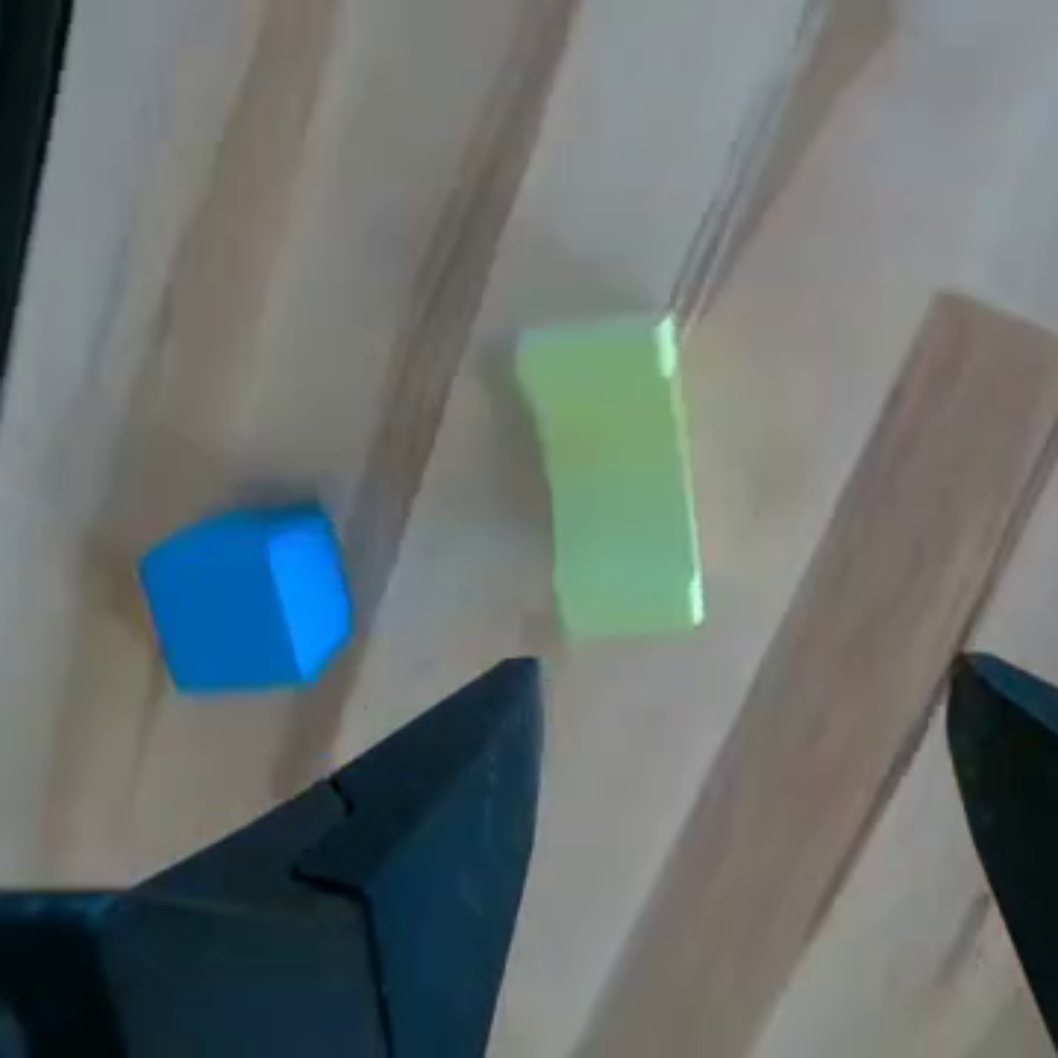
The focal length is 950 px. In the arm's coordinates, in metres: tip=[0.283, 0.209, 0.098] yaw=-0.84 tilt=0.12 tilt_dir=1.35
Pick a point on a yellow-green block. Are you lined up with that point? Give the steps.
Yellow-green block: pixel (609, 480)
Going straight down, the gripper lands at: (745, 488)
Error right in the picture ≈ -0.027 m
Error up in the picture ≈ 0.007 m
Picture right, in the arm's axes = (cos(yaw), sin(yaw)) = (cos(-0.84), sin(-0.84)) = (0.667, -0.745)
Picture up, in the arm's axes = (-sin(yaw), cos(yaw)) = (0.745, 0.667)
Move = error right × picture right + error up × picture up = -0.027 × (0.667, -0.745) + 0.007 × (0.745, 0.667) = (-0.013, 0.025) m
New position = tip + move = (0.283, 0.209) + (-0.013, 0.025) = (0.270, 0.234) m
Distance to move = √((-0.013)² + 0.025²) = 0.028 m
Lined up (within 0.02 m)? 0.028 ≥ 0.02, so no
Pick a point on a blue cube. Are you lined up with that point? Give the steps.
Blue cube: pixel (248, 598)
Going straight down, the gripper lands at: (745, 488)
Error right in the picture ≈ -0.099 m
Error up in the picture ≈ -0.016 m
Picture right, in the arm's axes = (cos(yaw), sin(yaw)) = (cos(-0.84), sin(-0.84)) = (0.667, -0.745)
Picture up, in the arm's axes = (-sin(yaw), cos(yaw)) = (0.745, 0.667)
Move = error right × picture right + error up × picture up = -0.099 × (0.667, -0.745) + (-0.016) × (0.745, 0.667) = (-0.078, 0.063) m
New position = tip + move = (0.283, 0.209) + (-0.078, 0.063) = (0.205, 0.272) m
Distance to move = √((-0.078)² + 0.063²) = 0.100 m
Lined up (within 0.02 m)? 0.100 ≥ 0.02, so no
